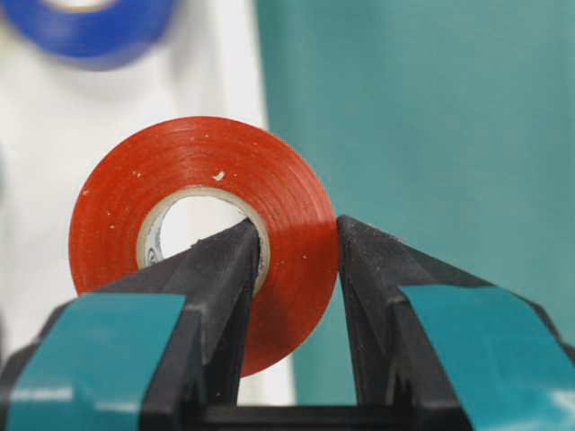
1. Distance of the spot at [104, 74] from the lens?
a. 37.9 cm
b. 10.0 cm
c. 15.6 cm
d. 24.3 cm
d
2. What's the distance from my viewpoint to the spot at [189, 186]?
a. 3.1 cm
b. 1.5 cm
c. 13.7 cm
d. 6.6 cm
c
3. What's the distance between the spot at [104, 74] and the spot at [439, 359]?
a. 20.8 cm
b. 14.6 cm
a
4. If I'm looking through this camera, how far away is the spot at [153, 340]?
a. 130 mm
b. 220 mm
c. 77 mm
c
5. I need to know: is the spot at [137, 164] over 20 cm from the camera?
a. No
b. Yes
a
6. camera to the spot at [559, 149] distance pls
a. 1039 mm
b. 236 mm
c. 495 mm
b
